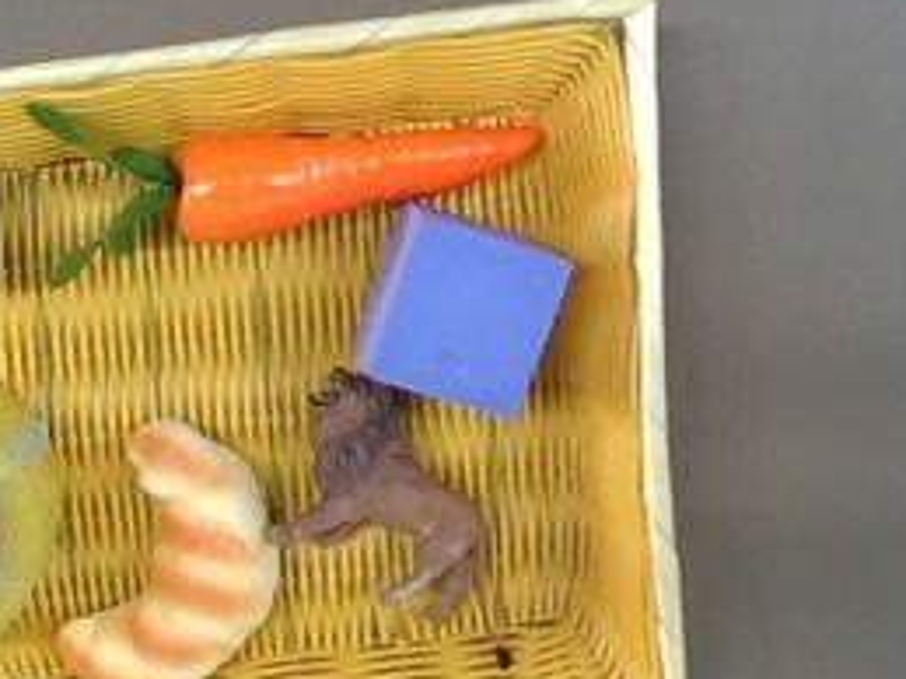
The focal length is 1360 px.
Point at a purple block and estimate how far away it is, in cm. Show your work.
Location: (463, 299)
Endpoints: (374, 281), (545, 345)
Size in pixels = sqrt((545 - 374)**2 + (345 - 281)**2) = 183 px
Physical size ~ 6.6 cm
Depth = focal length * physical size / size in pixels = 1360 * 6.6 / 183 = 49.0 cm
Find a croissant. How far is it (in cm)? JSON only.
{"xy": [215, 565], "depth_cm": 53.4}
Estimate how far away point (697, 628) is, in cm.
57.6
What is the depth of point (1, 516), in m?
0.517
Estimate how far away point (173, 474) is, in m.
0.538
